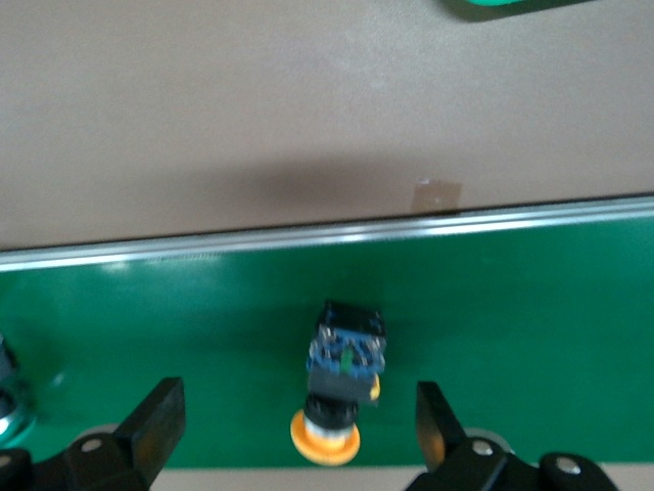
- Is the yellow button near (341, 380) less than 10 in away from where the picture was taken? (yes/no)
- Yes.
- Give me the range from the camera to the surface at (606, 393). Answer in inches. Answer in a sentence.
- The estimated depth of the surface at (606, 393) from the camera is 8.4 in.
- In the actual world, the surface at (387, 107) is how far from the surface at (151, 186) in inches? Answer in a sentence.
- The estimated distance from the surface at (151, 186) to the surface at (387, 107) is 6.5 in.
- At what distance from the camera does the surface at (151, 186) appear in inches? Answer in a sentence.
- The depth at the surface at (151, 186) is 10.6 in.
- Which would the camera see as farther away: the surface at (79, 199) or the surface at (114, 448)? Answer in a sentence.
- Of the surface at (79, 199) and the surface at (114, 448), the more distant from the viewpoint is the surface at (79, 199).
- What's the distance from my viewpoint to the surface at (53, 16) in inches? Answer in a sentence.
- From the viewpoint of this photo, the surface at (53, 16) is 9.5 in away.
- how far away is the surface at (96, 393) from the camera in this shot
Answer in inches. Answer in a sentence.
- Looking through the camera, the surface at (96, 393) is about 9.6 in away.
